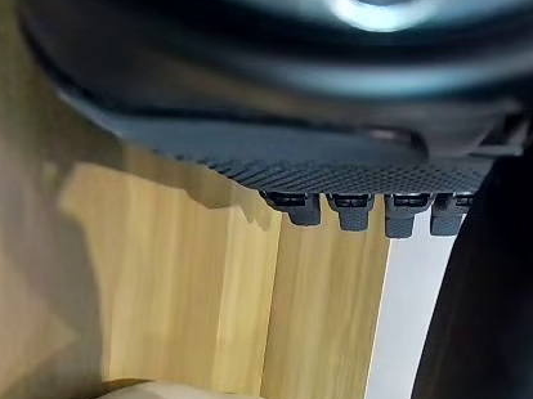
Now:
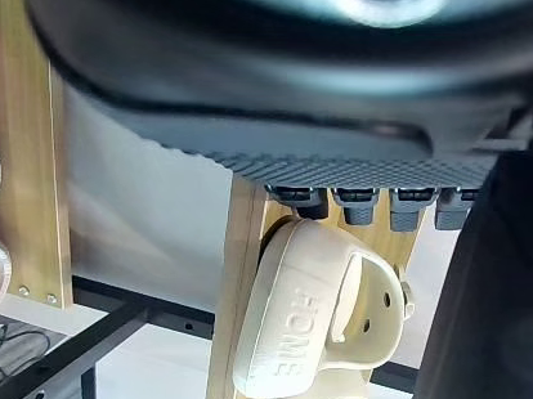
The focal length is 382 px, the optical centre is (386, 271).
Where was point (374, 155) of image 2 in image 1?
moved
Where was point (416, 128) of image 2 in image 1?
on the gripper
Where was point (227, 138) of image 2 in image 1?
moved
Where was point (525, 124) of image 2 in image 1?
on the gripper
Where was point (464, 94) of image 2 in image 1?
on the gripper
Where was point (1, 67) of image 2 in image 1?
out of view
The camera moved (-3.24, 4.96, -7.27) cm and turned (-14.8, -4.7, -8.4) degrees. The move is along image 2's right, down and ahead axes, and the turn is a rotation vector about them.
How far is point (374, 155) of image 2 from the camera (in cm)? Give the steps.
Match in image 1: it moved, so can't triangulate
Estimated depth ≈ 6.5 cm
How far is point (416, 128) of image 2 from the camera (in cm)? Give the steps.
Match in image 1: it moves with the camera, so can't triangulate
Estimated depth ≈ 5.5 cm
